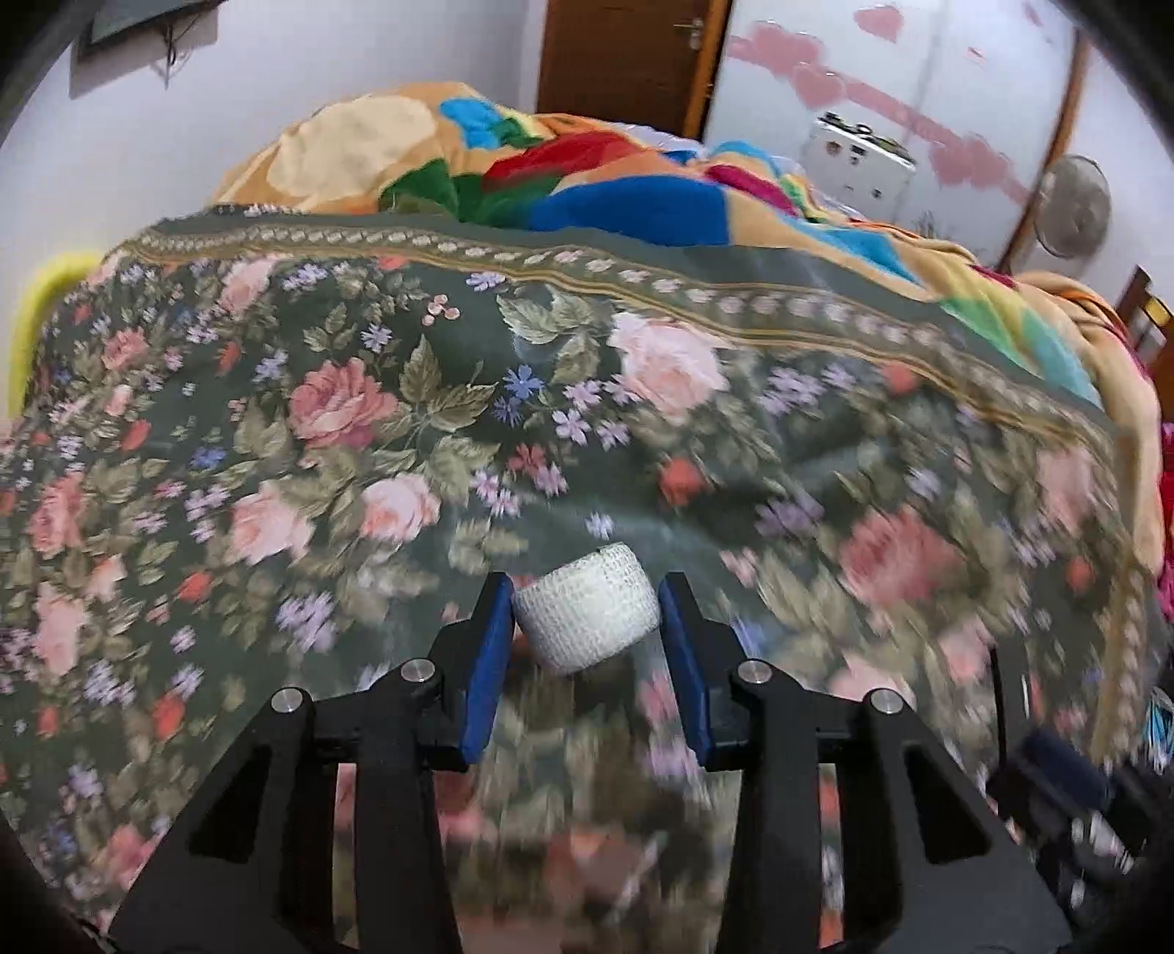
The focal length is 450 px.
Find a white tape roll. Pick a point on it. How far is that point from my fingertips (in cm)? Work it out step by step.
Where the fingertips would meet: pixel (587, 590), depth ≈ 13.1 cm
White tape roll: pixel (585, 618), depth ≈ 9.5 cm
Forward = object depth - fingertip depth = 9.5 - 13.1 = -3.6 cm
Right of the fingertips ≈ 0.0 cm
Down from the fingertips ≈ -0.3 cm
Total distance = √(forward² + right² + down²) = √((-3.6)² + 0.0² + (-0.3)²) = 3.6 cm
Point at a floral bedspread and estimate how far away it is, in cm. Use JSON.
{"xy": [353, 412], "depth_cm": 19.4}
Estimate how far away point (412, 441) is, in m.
0.19
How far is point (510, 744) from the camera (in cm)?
12.6
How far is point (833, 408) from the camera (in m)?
0.18
